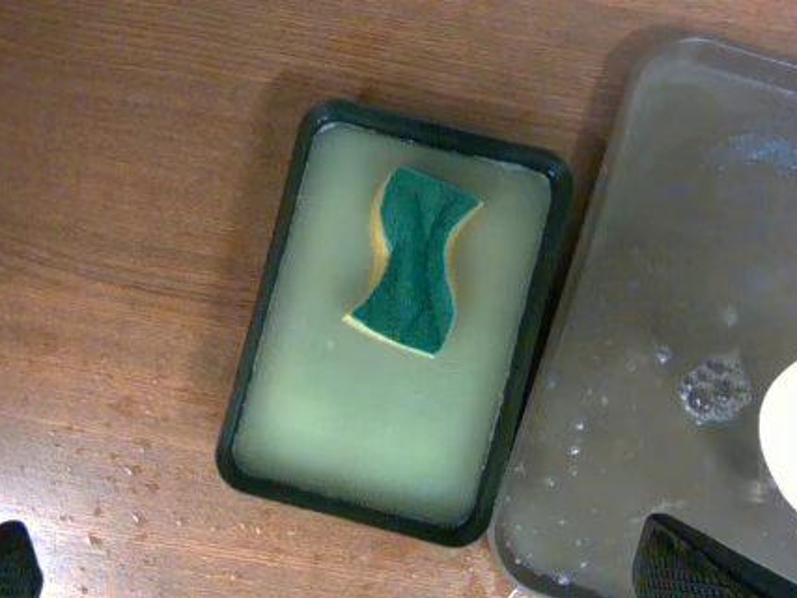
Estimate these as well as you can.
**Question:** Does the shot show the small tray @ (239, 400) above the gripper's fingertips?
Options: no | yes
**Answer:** yes

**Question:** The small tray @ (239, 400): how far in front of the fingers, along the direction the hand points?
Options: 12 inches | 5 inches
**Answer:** 12 inches

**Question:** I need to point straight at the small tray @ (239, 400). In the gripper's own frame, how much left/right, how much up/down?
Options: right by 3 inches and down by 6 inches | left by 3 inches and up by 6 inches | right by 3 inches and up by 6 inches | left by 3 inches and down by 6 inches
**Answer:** left by 3 inches and down by 6 inches

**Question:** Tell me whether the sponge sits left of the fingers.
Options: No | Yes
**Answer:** No

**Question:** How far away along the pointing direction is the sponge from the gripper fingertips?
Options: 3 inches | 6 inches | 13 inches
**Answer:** 13 inches

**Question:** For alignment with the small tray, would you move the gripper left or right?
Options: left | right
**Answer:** left

